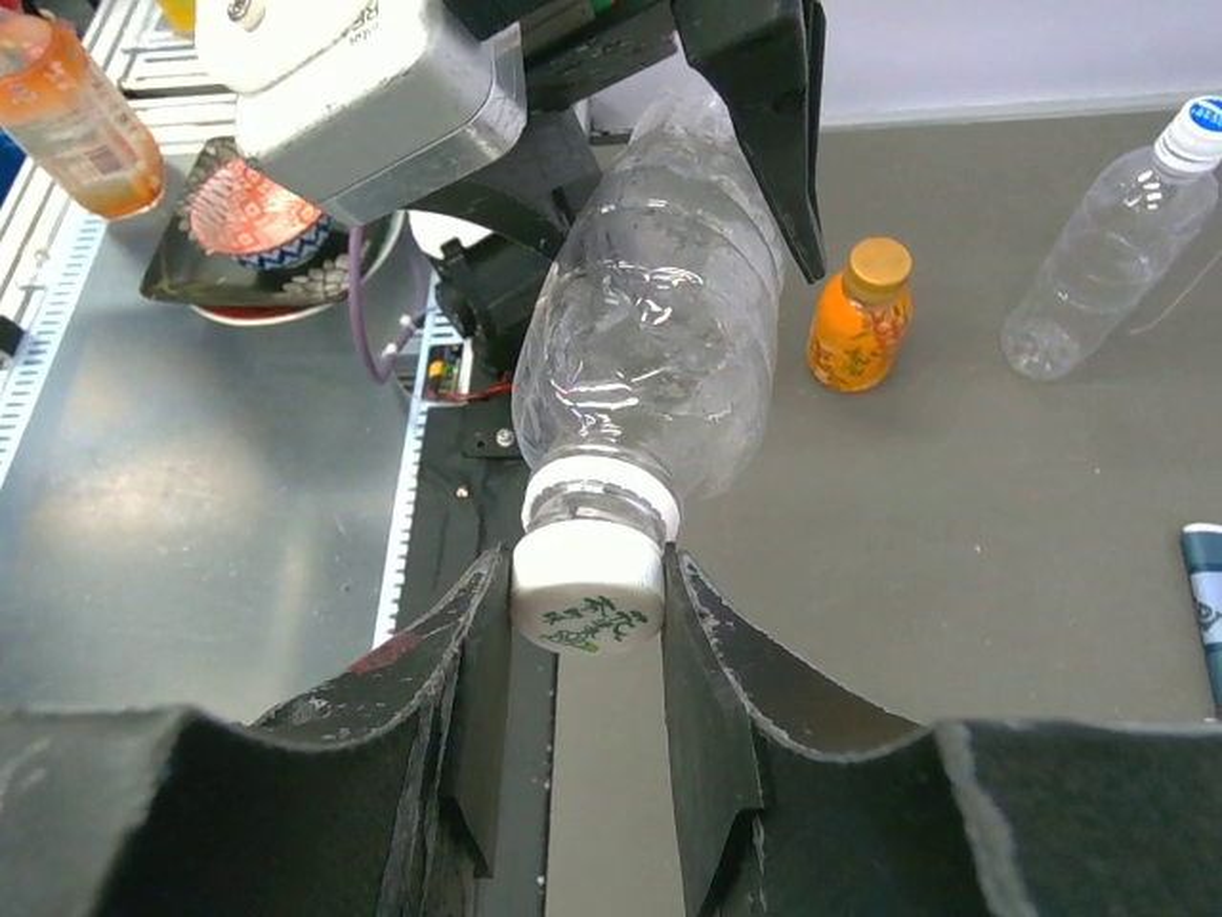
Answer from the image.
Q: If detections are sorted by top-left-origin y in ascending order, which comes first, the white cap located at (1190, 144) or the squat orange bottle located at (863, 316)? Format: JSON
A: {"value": "the white cap"}
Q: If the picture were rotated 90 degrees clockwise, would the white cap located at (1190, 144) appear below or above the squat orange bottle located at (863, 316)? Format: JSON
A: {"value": "below"}
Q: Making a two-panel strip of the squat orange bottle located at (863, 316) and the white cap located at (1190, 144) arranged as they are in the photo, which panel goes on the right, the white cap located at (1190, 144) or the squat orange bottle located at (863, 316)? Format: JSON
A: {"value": "the white cap"}
